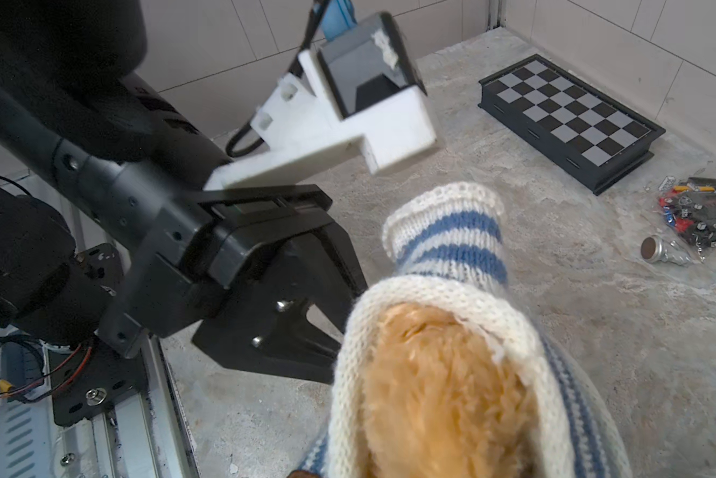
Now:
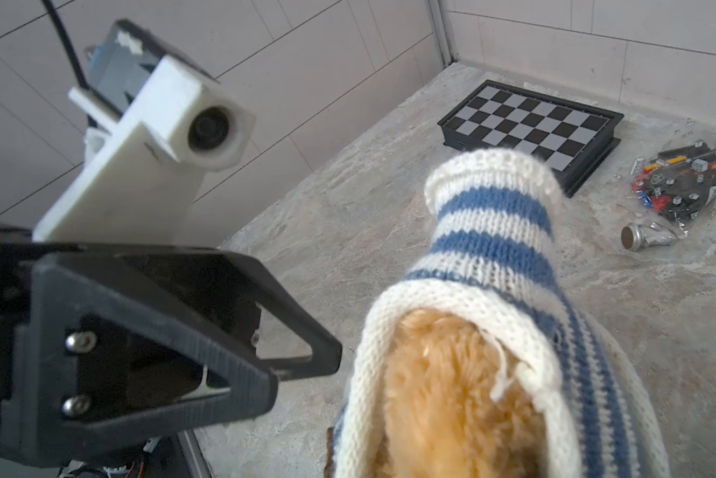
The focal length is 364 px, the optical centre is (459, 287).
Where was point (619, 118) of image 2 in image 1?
[660, 132]
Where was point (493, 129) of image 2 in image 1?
[535, 105]
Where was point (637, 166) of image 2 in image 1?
[666, 183]
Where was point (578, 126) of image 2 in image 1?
[621, 128]
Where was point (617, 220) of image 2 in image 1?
[638, 230]
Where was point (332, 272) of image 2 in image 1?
[340, 201]
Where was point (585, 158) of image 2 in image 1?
[622, 161]
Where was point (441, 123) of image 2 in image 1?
[483, 82]
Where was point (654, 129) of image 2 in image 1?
[687, 154]
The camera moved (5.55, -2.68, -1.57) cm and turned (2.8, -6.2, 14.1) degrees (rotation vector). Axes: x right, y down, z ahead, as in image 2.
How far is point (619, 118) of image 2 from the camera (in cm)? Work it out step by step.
Same point in image 1: (660, 132)
Lens distortion: small, but non-square pixels can throw off triangulation
Depth ≈ 48.5 cm
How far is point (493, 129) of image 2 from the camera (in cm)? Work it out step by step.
Same point in image 1: (535, 105)
Lens distortion: small, but non-square pixels can throw off triangulation
Depth ≈ 54.1 cm
